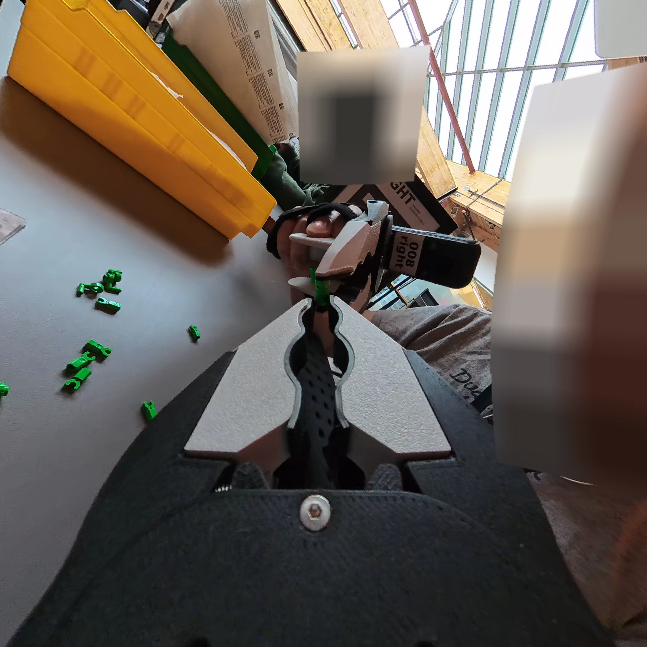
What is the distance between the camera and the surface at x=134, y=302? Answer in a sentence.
The camera sees the surface at x=134, y=302 at a depth of 22.2 cm.

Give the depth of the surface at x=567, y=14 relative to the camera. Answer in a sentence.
The surface at x=567, y=14 is at a depth of 389.0 cm.

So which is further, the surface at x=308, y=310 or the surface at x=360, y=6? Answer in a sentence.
Looking at the surface at x=308, y=310 and the surface at x=360, y=6, the one further back is the surface at x=360, y=6.

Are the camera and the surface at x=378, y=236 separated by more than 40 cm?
No

